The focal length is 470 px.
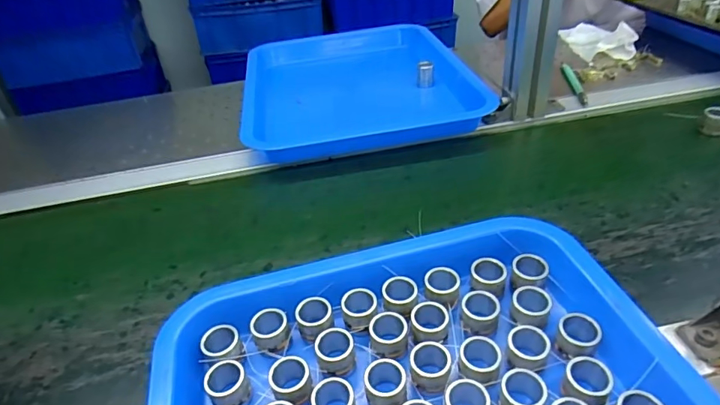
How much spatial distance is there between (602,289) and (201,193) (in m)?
0.393

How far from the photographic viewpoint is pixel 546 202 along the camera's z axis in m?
0.452

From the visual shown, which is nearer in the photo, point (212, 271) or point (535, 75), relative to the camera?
point (212, 271)

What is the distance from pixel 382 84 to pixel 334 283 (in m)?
0.443

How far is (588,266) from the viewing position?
323 millimetres

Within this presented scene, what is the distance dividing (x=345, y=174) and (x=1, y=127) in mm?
1553

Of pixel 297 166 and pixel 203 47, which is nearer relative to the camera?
pixel 297 166

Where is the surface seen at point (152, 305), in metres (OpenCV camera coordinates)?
(-0.170, 0.084, 0.387)

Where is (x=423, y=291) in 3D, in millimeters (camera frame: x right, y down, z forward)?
(45, 63, 336)

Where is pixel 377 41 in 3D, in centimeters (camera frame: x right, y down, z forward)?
(3.0, -27.4, 80.6)

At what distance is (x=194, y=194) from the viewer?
50.9cm

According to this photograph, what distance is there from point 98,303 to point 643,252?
17.84 inches

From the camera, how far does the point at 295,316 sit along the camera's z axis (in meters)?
0.328

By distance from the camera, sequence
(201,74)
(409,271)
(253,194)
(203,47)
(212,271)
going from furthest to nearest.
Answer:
(201,74)
(203,47)
(253,194)
(212,271)
(409,271)

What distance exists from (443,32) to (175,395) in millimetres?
1685

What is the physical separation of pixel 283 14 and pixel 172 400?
1.519 meters

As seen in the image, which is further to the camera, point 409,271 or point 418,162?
point 418,162

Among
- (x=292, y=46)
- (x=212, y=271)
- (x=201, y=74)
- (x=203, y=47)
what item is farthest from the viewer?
(x=201, y=74)

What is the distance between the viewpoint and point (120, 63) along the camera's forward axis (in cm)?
163.2

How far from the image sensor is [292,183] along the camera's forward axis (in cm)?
51.2

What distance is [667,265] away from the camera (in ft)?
1.234

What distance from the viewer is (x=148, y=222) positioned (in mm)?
474

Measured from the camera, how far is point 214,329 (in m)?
0.319
